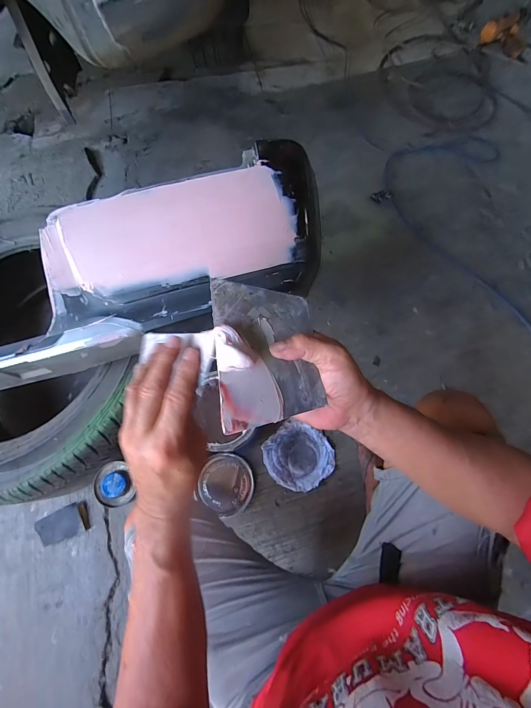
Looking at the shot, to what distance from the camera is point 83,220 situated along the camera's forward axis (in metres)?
0.489

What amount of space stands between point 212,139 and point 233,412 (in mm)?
1443

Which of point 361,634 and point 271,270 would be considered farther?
point 271,270

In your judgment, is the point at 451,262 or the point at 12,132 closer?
the point at 451,262

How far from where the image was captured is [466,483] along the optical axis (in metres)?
0.310

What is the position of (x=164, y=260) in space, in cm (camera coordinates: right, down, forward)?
(-16.4, -15.2, 51.1)

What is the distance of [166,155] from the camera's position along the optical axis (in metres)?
1.303

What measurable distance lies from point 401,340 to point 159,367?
85.2cm

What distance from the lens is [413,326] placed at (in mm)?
988

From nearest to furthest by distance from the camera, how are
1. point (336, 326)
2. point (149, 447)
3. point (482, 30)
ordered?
point (149, 447) → point (336, 326) → point (482, 30)

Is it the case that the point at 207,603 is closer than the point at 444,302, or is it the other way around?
the point at 207,603

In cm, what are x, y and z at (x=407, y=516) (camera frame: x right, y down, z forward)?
(19.2, 22.0, 42.6)

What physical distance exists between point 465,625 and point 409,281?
93.6cm

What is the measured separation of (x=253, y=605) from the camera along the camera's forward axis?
1.550 ft

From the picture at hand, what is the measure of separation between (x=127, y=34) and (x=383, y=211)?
976 mm

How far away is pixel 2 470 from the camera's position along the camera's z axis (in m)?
0.607

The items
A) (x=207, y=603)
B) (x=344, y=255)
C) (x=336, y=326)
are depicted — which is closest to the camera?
(x=207, y=603)

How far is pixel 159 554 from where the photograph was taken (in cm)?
29.9

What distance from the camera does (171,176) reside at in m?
1.221

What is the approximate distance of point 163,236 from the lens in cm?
50.7

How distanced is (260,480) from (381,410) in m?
0.579

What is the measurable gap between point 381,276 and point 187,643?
39.87 inches

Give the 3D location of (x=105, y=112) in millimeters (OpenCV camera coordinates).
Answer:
(-711, -1075, 1401)
